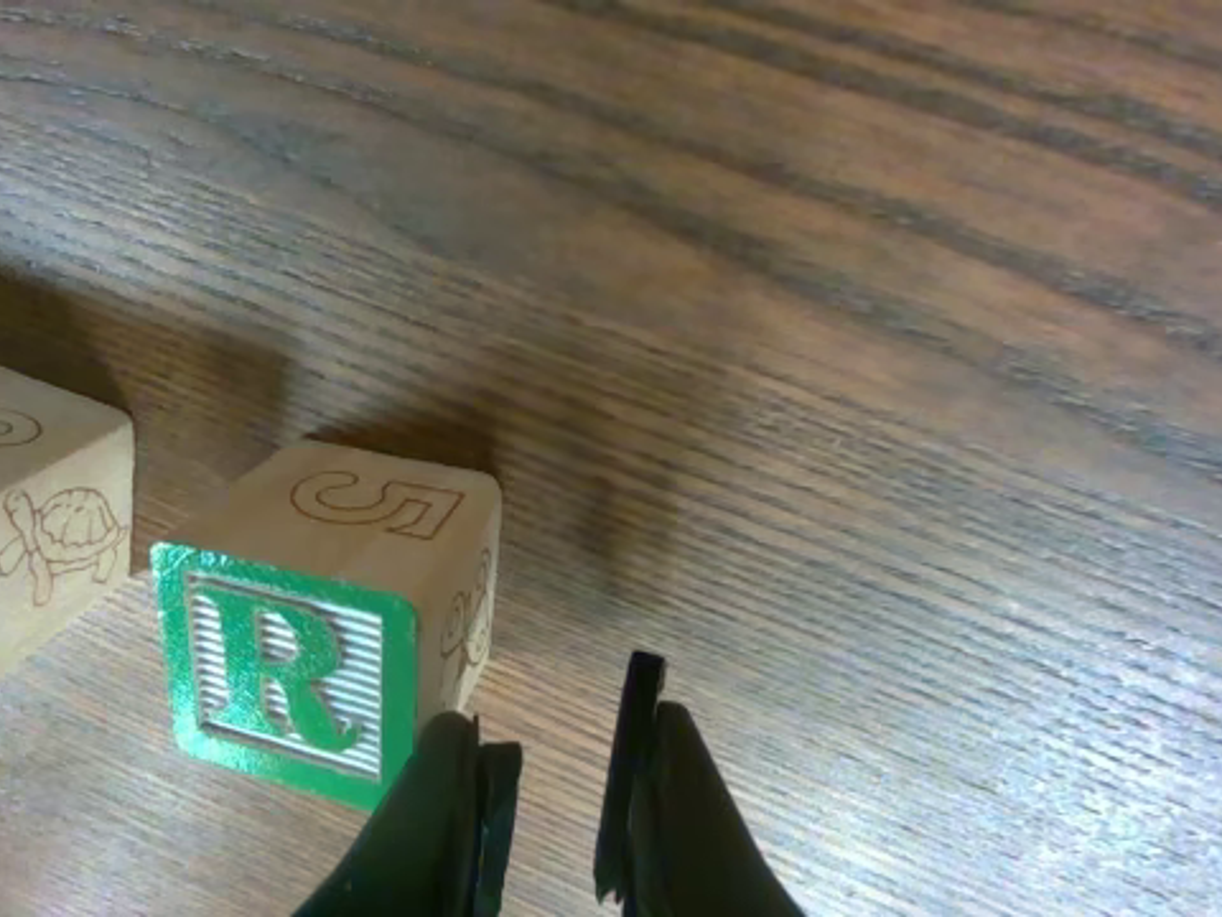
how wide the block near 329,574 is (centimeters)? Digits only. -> 4.1
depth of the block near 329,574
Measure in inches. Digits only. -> 3.4
